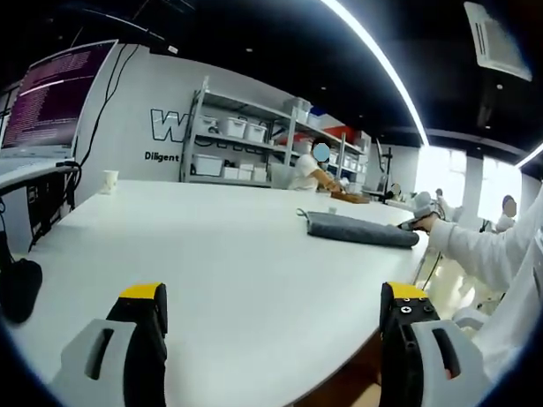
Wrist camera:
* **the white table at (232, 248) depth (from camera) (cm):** 32
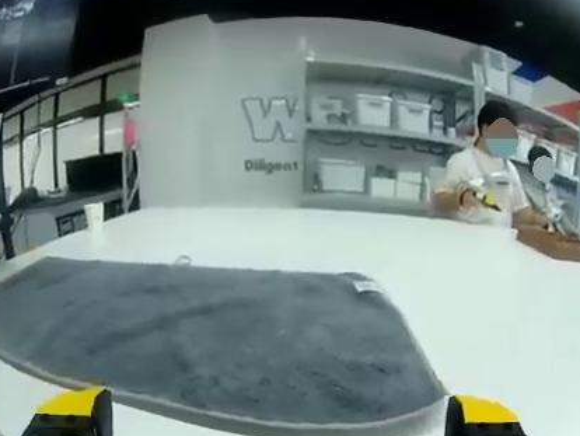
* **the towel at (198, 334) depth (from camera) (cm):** 30
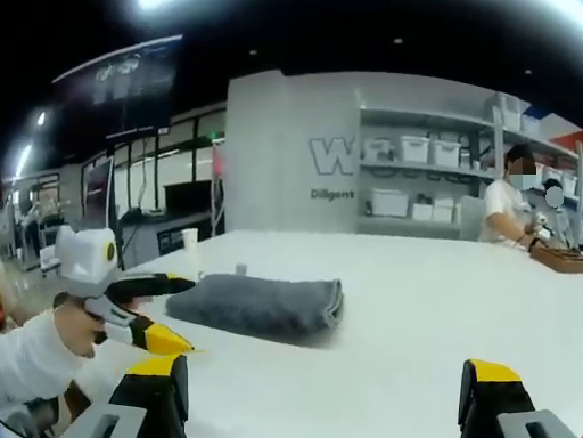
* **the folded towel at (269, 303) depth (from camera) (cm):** 42
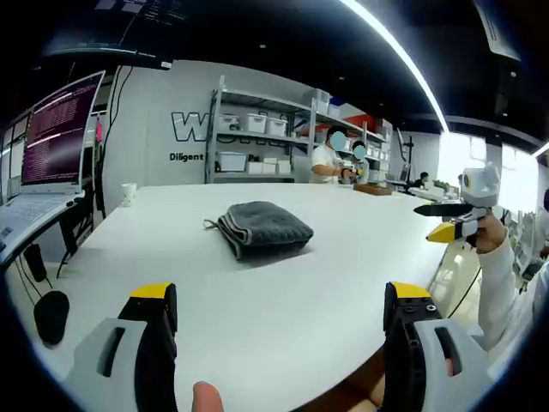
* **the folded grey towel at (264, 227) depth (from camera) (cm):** 34
